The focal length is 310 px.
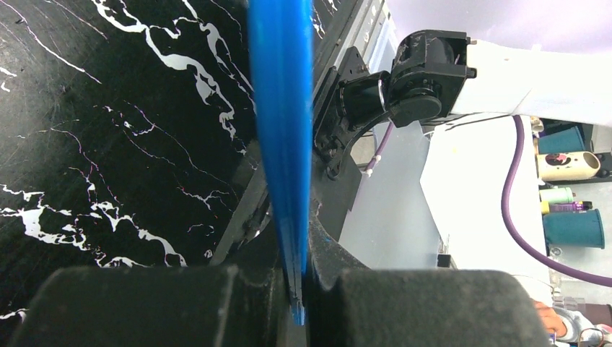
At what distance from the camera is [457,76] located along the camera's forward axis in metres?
0.298

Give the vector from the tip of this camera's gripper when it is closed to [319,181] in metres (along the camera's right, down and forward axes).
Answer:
(0.024, -0.012, 0.206)

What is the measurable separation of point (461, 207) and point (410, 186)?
32.6cm

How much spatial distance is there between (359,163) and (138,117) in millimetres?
304

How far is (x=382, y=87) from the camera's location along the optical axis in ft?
1.186

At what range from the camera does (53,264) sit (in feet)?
0.522

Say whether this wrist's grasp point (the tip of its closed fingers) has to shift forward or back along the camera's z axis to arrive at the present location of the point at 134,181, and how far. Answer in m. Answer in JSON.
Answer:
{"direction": "forward", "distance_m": 0.046}

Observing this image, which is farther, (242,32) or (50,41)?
(242,32)

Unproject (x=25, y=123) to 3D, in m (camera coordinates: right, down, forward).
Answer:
(-0.139, -0.027, 0.156)

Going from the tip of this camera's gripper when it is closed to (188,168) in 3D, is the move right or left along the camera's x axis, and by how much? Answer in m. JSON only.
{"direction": "left", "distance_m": 0.079}

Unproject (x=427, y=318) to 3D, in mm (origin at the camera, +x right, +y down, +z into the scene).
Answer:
(13, 14, 31)

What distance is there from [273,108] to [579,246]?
9.104 ft

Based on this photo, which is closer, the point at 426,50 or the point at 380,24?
the point at 426,50

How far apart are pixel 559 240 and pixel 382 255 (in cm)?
231.3

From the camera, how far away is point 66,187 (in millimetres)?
167

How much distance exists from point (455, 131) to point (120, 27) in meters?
0.866

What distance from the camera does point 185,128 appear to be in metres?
0.229

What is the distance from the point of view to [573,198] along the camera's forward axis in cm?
221.5

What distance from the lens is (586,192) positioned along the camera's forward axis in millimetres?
2254

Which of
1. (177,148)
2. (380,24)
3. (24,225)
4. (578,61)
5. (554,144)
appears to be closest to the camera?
(24,225)

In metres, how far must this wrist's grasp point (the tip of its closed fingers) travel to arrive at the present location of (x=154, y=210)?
0.109

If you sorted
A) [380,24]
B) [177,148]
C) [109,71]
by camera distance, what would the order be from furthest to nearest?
[380,24], [177,148], [109,71]

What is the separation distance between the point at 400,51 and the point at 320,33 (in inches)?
4.29

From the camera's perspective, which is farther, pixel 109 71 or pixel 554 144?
pixel 554 144

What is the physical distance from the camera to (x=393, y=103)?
0.339m

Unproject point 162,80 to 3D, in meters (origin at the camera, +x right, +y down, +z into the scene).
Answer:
(-0.097, -0.067, 0.218)

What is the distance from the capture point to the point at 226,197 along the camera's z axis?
0.253 metres
